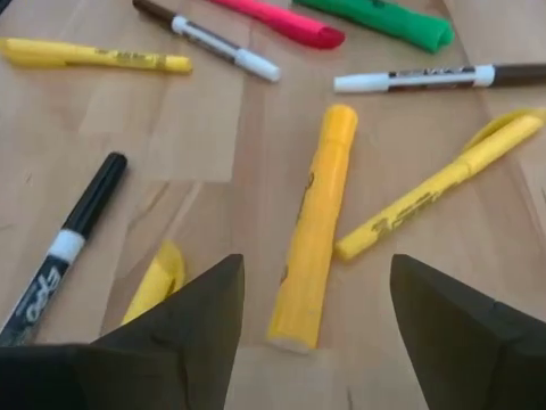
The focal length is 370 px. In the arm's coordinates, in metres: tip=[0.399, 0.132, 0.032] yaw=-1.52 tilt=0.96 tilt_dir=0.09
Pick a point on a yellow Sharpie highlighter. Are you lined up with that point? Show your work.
Yellow Sharpie highlighter: pixel (512, 126)
Going straight down, the gripper lands at: (319, 303)
Gap right in the picture ≈ 0.101 m
Gap up in the picture ≈ 0.091 m
Picture right, in the arm's axes = (cos(yaw), sin(yaw)) = (cos(-1.52), sin(-1.52)) = (0.051, -0.999)
Picture up, in the arm's axes = (-sin(yaw), cos(yaw)) = (0.999, 0.051)
Move = gap right · picture right + gap up · picture up = 0.101 · (0.051, -0.999) + 0.091 · (0.999, 0.051) = (0.096, -0.096) m
New position = tip + move = (0.399, 0.132) + (0.096, -0.096) = (0.495, 0.036) m
Length of the move = √(0.096² + (-0.096)²) = 0.136 m
Lined up (within 0.02 m)? 0.136 ≥ 0.02, so no
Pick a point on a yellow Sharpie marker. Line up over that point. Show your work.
Yellow Sharpie marker: pixel (30, 52)
Going straight down, the gripper lands at: (319, 303)
Gap right in the picture ≈ -0.178 m
Gap up in the picture ≈ 0.168 m
Picture right, in the arm's axes = (cos(yaw), sin(yaw)) = (cos(-1.52), sin(-1.52)) = (0.051, -0.999)
Picture up, in the arm's axes = (-sin(yaw), cos(yaw)) = (0.999, 0.051)
Move = gap right · picture right + gap up · picture up = -0.178 · (0.051, -0.999) + 0.168 · (0.999, 0.051) = (0.159, 0.186) m
New position = tip + move = (0.399, 0.132) + (0.159, 0.186) = (0.558, 0.318) m
Length of the move = √(0.159² + 0.186²) = 0.245 m
Lined up before the move (within 0.02 m)? 0.245 ≥ 0.02, so no
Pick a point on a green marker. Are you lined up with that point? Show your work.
Green marker: pixel (423, 30)
Going straight down, the gripper lands at: (319, 303)
Gap right in the picture ≈ 0.072 m
Gap up in the picture ≈ 0.171 m
Picture right, in the arm's axes = (cos(yaw), sin(yaw)) = (cos(-1.52), sin(-1.52)) = (0.051, -0.999)
Picture up, in the arm's axes = (-sin(yaw), cos(yaw)) = (0.999, 0.051)
Move = gap right · picture right + gap up · picture up = 0.072 · (0.051, -0.999) + 0.171 · (0.999, 0.051) = (0.175, -0.063) m
New position = tip + move = (0.399, 0.132) + (0.175, -0.063) = (0.574, 0.069) m
Length of the move = √(0.175² + (-0.063)²) = 0.186 m
Lined up (within 0.02 m)? 0.186 ≥ 0.02, so no
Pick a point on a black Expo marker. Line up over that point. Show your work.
Black Expo marker: pixel (17, 331)
Going straight down, the gripper lands at: (319, 303)
Gap right in the picture ≈ -0.115 m
Gap up in the picture ≈ -0.007 m
Picture right, in the arm's axes = (cos(yaw), sin(yaw)) = (cos(-1.52), sin(-1.52)) = (0.051, -0.999)
Picture up, in the arm's axes = (-sin(yaw), cos(yaw)) = (0.999, 0.051)
Move = gap right · picture right + gap up · picture up = -0.115 · (0.051, -0.999) + (-0.007) · (0.999, 0.051) = (-0.013, 0.115) m
New position = tip + move = (0.399, 0.132) + (-0.013, 0.115) = (0.386, 0.247) m
Length of the move = √((-0.013)² + 0.115²) = 0.116 m
Lined up before the move (within 0.02 m)? 0.116 ≥ 0.02, so no
